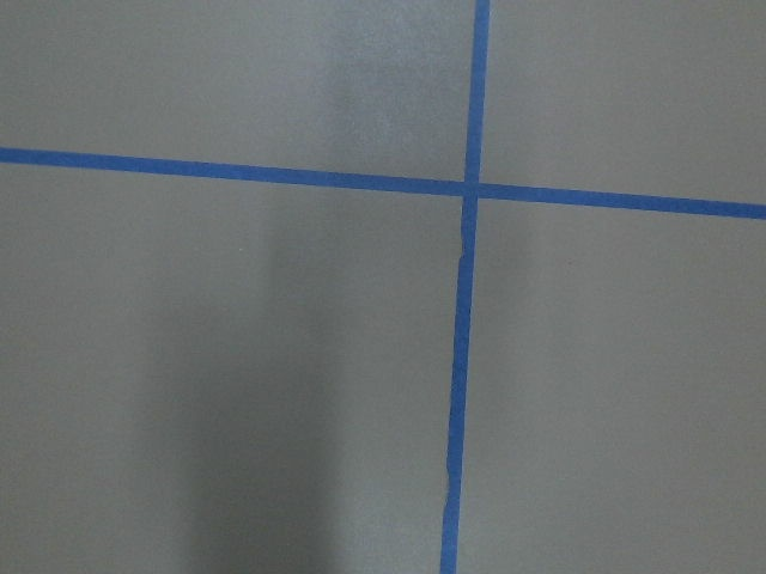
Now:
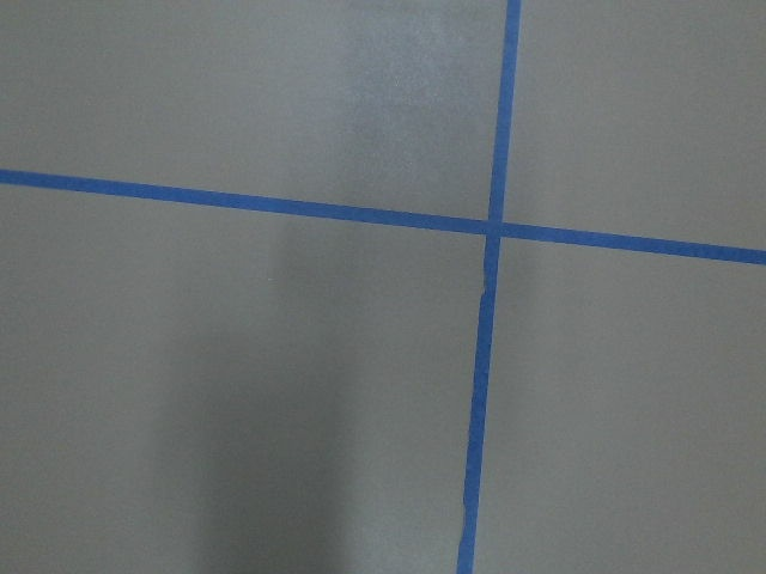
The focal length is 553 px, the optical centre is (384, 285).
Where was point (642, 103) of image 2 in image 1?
[621, 54]
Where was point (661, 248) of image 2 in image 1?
[644, 203]
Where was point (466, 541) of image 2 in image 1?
[450, 508]
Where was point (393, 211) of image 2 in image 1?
[366, 175]
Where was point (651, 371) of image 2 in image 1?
[636, 330]
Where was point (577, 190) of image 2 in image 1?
[556, 147]
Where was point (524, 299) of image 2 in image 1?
[504, 261]
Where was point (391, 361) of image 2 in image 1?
[369, 330]
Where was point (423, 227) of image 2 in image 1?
[397, 191]
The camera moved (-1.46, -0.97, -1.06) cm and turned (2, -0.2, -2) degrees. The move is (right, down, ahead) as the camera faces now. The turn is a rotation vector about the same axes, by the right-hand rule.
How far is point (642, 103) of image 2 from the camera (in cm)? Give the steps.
Match in image 1: (621, 54)
Lens distortion: small
With the camera's turn undone = (621, 54) rotated by (-2, 0.2, 2) degrees = (628, 84)
Shift in y = 84 - 103 = -19 px
Pixels from centre = 84 - 285 = -201 px
Depth = (focal length * move down - pixels from centre * move ahead) / shift = (553 * (-0.97) - (-201) * (-1.06)) / (-19) = (-536.41 - 213.06) / (-19) = -749.47 / (-19) = 39.4 cm
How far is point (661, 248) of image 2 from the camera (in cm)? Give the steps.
Match in image 1: (644, 203)
Lens distortion: small
With the camera's turn undone = (644, 203) rotated by (-2, 0.2, 2) degrees = (648, 232)
Shift in y = 232 - 248 = -16 px
Pixels from centre = 232 - 285 = -53 px
Depth = (focal length * move down - pixels from centre * move ahead) / shift = (553 * (-0.97) - (-53) * (-1.06)) / (-16) = (-536.41 - 56.18) / (-16) = -592.59 / (-16) = 37.0 cm
